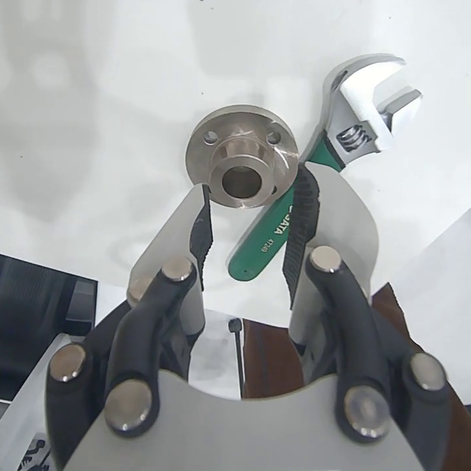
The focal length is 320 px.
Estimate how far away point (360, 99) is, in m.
0.135
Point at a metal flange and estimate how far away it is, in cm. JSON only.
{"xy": [240, 153], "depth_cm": 13.9}
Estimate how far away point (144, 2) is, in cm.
12.2
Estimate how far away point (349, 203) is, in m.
0.103
